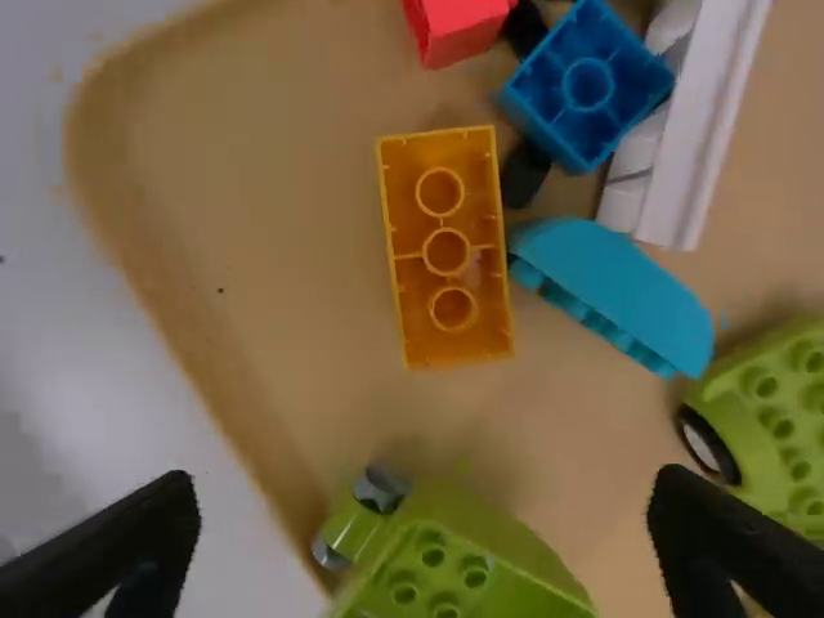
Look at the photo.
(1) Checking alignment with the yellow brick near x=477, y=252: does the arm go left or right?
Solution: right
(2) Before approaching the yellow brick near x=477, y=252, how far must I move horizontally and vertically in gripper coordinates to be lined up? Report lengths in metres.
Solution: right by 0.015; up by 0.024
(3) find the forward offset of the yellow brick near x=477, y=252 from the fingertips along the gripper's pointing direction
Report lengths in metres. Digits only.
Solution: 0.071
